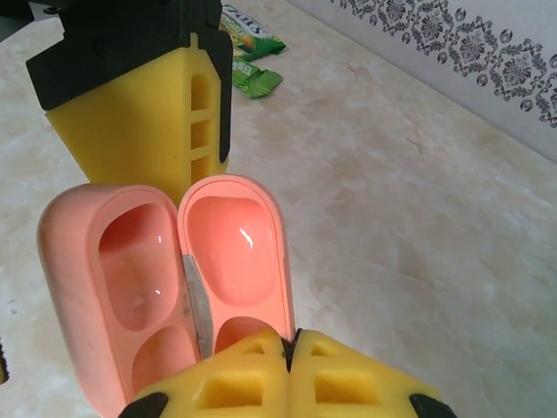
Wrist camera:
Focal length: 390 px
Between point [455, 270] and point [290, 368], which is nearer the lens?
point [290, 368]

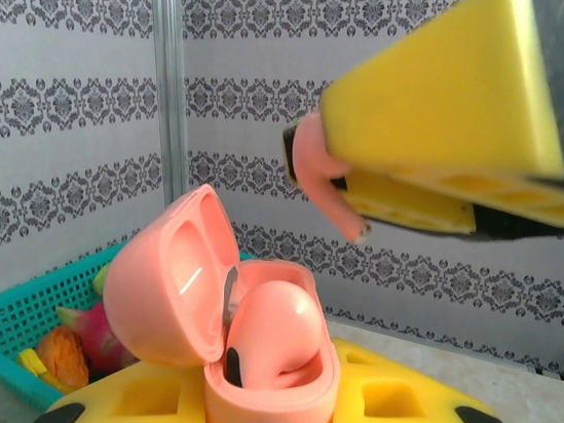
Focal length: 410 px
Between point [46, 387] and point [280, 147], which is nearer the lens?
point [46, 387]

